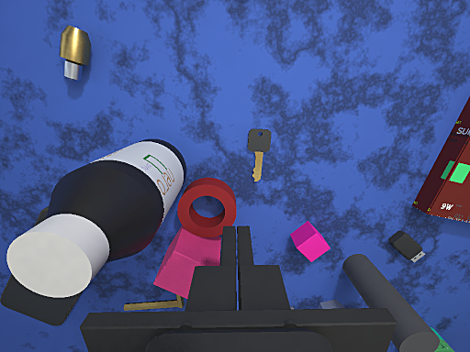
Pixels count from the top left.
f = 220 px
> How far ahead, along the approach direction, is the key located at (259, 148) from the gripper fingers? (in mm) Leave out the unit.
77
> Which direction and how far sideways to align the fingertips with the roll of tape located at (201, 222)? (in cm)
left 3.2
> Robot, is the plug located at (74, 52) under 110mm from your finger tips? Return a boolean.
false
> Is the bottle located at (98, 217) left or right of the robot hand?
left
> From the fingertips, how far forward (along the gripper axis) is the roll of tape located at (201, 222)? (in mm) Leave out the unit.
65
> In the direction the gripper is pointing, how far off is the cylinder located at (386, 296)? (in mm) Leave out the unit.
25
